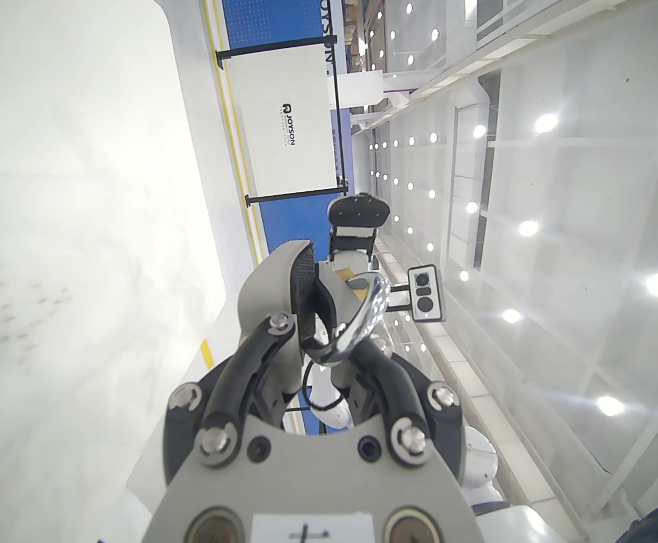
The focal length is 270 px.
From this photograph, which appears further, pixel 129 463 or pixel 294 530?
pixel 129 463

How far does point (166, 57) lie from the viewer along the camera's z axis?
411 millimetres

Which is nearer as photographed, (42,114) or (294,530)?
(294,530)

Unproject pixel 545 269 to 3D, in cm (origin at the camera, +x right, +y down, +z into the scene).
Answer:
(372.7, -2.6, 446.9)

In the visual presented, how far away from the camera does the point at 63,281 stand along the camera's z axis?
0.227 m

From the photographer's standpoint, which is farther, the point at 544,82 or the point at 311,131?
the point at 544,82

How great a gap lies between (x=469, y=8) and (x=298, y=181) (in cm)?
491.9

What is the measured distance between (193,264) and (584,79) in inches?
211.85

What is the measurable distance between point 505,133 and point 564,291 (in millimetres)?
2999

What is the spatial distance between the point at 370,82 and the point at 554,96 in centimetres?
376.1

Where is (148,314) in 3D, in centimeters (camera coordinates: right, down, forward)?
(-25.1, 6.0, 35.2)

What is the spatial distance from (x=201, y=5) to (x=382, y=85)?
16.640ft

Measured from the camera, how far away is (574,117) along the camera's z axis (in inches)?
140.23

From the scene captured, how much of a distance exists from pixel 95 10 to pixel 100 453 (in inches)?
19.61

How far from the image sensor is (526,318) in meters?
4.980

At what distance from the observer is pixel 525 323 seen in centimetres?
501.9

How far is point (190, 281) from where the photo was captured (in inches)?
18.80

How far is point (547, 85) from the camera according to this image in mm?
3802

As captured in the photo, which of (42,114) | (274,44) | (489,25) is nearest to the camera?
(42,114)

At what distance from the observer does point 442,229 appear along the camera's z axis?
6.849 metres

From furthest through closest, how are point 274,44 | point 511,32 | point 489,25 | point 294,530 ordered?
1. point 489,25
2. point 511,32
3. point 274,44
4. point 294,530

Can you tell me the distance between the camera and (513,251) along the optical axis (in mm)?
5077

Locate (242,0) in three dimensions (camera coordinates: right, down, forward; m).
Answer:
(-0.783, -2.455, 2.161)
